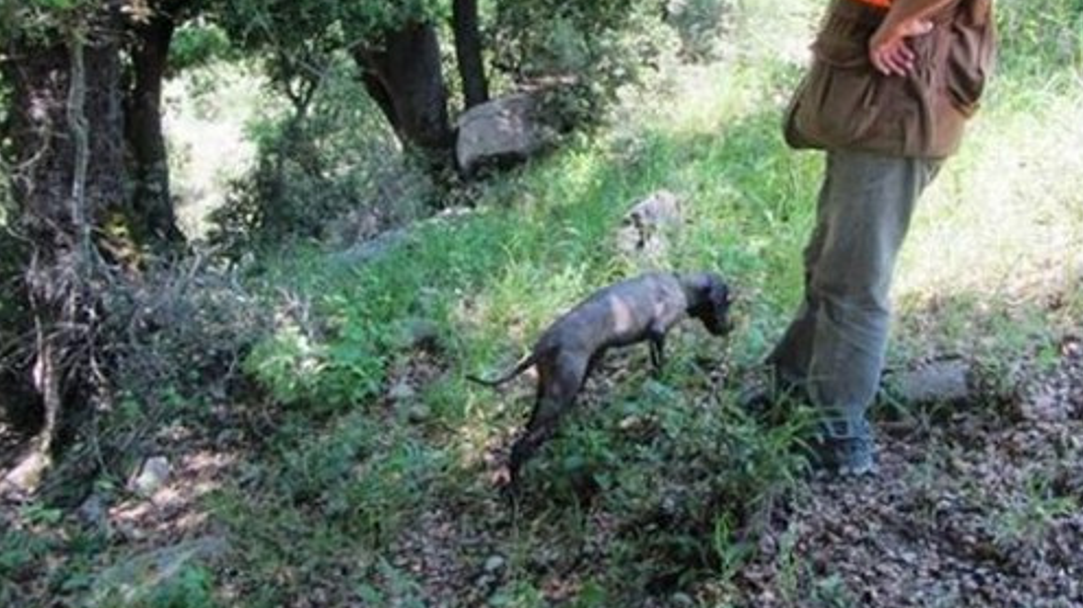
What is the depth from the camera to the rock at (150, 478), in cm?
432.8
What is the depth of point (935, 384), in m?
3.37
